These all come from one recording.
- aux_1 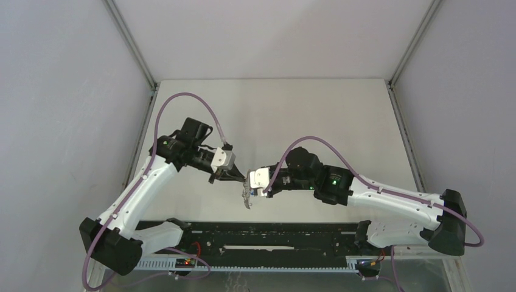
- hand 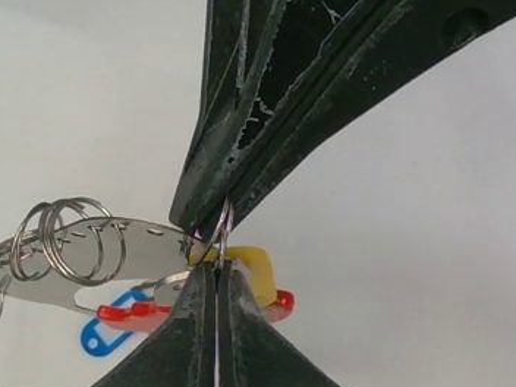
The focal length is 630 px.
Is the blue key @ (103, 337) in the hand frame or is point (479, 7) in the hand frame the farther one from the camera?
The blue key @ (103, 337) in the hand frame.
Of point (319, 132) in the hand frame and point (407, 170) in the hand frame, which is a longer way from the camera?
Point (407, 170) in the hand frame.
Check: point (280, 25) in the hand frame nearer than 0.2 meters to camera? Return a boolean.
True
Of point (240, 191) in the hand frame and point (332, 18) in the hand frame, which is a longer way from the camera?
Point (240, 191) in the hand frame.
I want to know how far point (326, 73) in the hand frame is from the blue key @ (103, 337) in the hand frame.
0.281 meters.
